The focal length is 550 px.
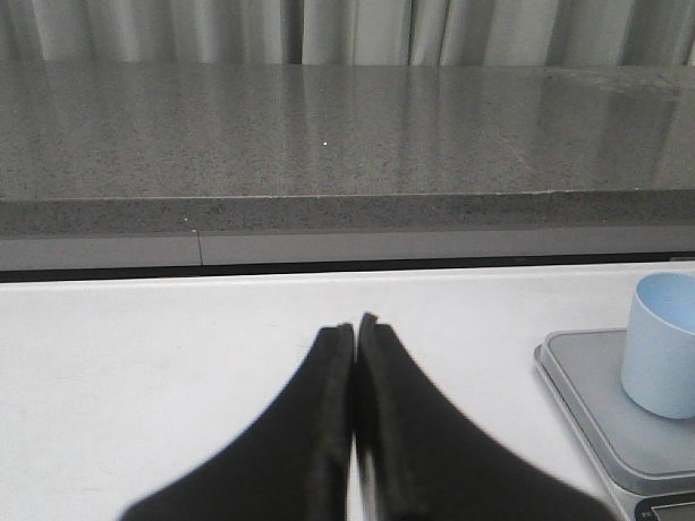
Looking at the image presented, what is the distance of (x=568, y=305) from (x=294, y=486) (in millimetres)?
564

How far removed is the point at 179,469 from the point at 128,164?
0.360 m

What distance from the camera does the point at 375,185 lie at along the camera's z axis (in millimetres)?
591

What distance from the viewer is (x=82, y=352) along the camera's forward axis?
1.645 feet

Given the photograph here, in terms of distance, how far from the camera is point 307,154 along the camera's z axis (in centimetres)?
66.4

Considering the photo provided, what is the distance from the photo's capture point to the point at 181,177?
1.966 feet

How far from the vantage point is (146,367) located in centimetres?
48.8

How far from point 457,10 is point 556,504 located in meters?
1.138

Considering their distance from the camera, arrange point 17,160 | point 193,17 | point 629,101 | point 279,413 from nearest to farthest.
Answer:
1. point 279,413
2. point 17,160
3. point 629,101
4. point 193,17

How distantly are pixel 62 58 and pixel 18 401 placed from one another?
2.746 ft

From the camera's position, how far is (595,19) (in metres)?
1.130

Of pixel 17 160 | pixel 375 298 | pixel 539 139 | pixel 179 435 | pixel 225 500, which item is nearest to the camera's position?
pixel 225 500

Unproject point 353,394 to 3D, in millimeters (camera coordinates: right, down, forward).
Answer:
(1, 26, 109)

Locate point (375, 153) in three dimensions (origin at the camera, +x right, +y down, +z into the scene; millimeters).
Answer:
(35, -131, 672)

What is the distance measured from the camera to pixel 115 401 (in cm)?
45.5

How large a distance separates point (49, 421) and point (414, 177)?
40.8 cm

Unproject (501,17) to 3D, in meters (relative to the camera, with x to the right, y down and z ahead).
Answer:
(0.315, -0.497, 1.116)

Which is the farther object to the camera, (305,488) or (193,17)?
(193,17)

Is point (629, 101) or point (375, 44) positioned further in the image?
point (375, 44)

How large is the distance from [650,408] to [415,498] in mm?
405

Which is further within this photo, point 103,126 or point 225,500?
point 103,126

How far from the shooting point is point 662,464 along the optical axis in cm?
37.0

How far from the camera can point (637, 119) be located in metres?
0.808
